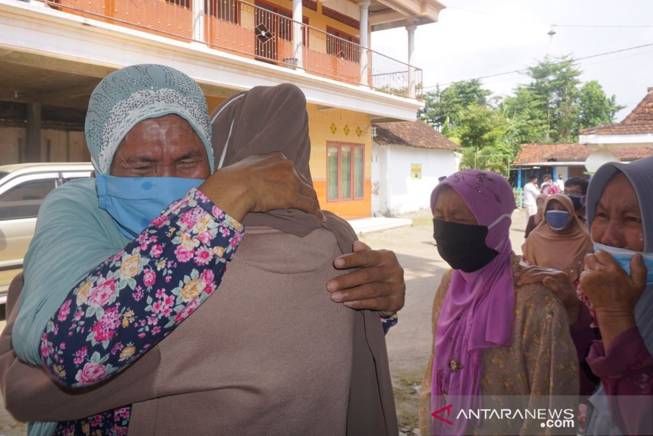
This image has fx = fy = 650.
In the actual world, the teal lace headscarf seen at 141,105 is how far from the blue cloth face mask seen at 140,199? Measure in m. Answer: 0.123m
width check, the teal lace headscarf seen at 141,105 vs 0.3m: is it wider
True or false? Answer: False
